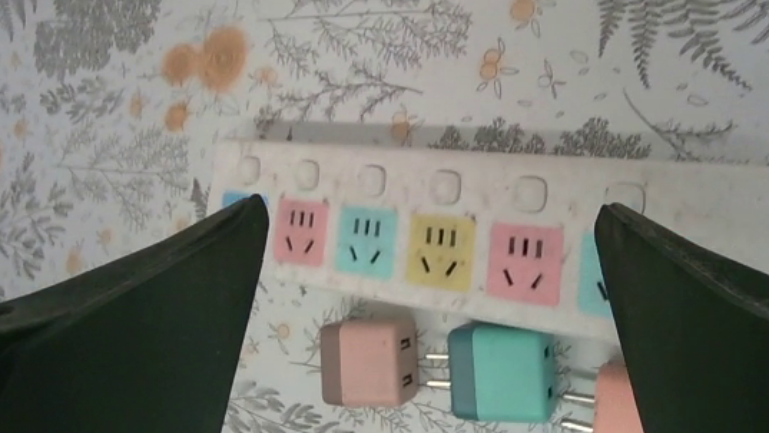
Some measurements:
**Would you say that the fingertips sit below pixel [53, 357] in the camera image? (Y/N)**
N.

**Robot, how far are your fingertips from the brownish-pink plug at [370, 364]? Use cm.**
The Euclidean distance from the gripper fingertips to the brownish-pink plug at [370, 364] is 16.5 cm.

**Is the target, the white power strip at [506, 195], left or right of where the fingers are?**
Aligning the TCP with the white power strip requires a shift to the right.

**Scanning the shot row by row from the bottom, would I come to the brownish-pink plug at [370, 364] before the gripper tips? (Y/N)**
Y.

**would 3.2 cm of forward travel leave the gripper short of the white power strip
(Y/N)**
Y

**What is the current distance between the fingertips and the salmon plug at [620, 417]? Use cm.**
The distance separating the salmon plug at [620, 417] from the fingertips is 14.6 cm.

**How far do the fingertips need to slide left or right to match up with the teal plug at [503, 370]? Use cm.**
For the fingers to line up with the teal plug at [503, 370], the hand should shift 3.2 cm right.

